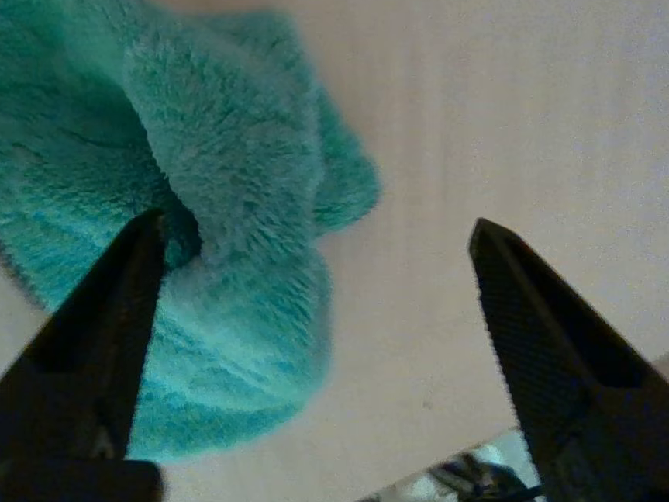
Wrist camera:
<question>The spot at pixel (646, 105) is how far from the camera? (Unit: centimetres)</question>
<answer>31.6 centimetres.</answer>
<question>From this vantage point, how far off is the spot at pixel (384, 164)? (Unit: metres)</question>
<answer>0.231 metres.</answer>
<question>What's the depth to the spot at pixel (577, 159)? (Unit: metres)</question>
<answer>0.293 metres.</answer>
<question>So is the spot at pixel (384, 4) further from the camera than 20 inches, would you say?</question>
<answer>Nope.</answer>
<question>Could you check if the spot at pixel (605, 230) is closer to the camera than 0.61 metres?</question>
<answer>Yep.</answer>
